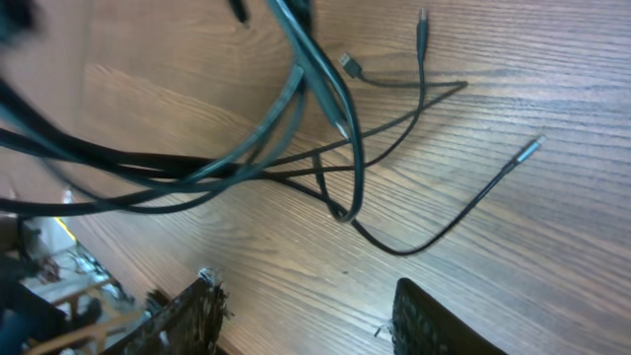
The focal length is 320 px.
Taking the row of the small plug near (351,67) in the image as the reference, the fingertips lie below it.
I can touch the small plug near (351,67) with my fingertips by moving 4 cm right, 3 cm up and 32 cm forward.
